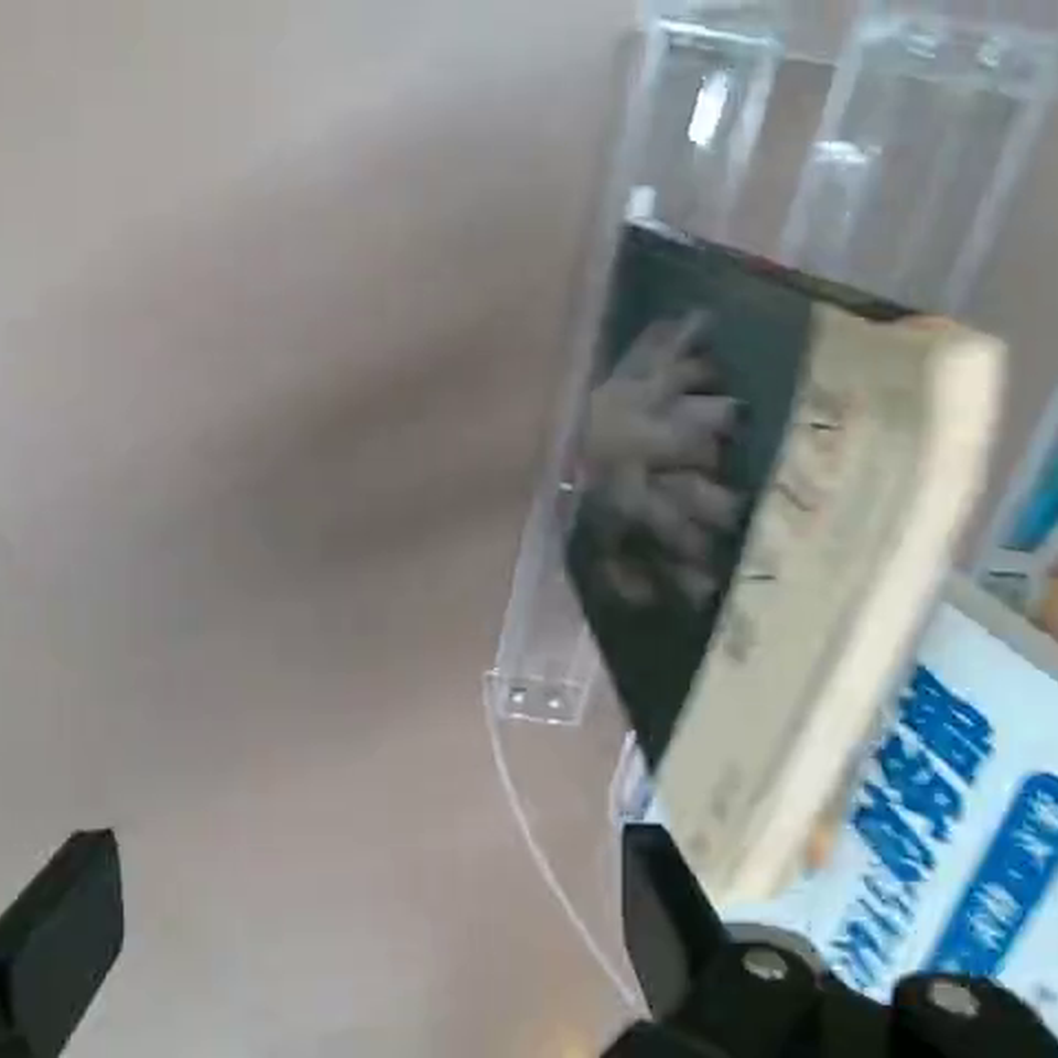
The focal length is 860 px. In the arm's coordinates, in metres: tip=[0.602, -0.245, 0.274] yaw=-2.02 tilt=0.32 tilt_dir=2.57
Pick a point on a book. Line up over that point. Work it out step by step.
Book: at (759, 560)
Spot straight below the gripper: (432, 407)
Error right in the image ≈ 0.096 m
Error up in the image ≈ 0.008 m, ignoring height (the point only appears below the landing spot because of the viewpoint)
Image right, in the arm's axes = (cos(yaw), sin(yaw)) = (cos(-2.02), sin(-2.02)) = (-0.434, -0.901)
Image up, in the arm's axes = (-sin(yaw), cos(yaw)) = (0.901, -0.434)
Move = error right × image right + error up × image up = 0.096 × (-0.434, -0.901) + 0.008 × (0.901, -0.434) = (-0.034, -0.090) m
Target = tip + move = (0.602, -0.245) + (-0.034, -0.090) = (0.568, -0.335) m
Distance to move = √((-0.034)² + (-0.090)²) = 0.096 m
Lined up before moving (within 0.02 m)? 0.096 ≥ 0.02, so no
